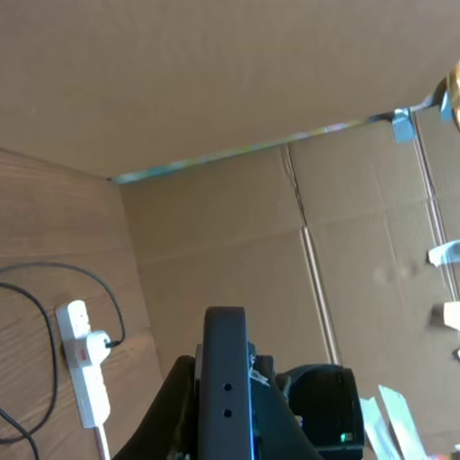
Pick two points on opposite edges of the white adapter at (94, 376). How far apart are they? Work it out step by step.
Real size ≈ 20.8 cm
Endpoints: (76, 300), (105, 420)
Apparent size = sqrt((105 - 76)^2 + (420 - 300)^2) = 123 px
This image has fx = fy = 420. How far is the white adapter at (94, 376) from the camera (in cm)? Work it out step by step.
Distance = focal length * real size / apparent size = 420 * 20.8 / 123 = 71.0 cm
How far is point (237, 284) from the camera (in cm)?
103.5
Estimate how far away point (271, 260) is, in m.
1.023
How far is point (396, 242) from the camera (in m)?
0.982
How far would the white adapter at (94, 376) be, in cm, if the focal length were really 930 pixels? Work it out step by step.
Distance = focal length * real size / apparent size = 930 * 20.8 / 123 = 157.3 cm
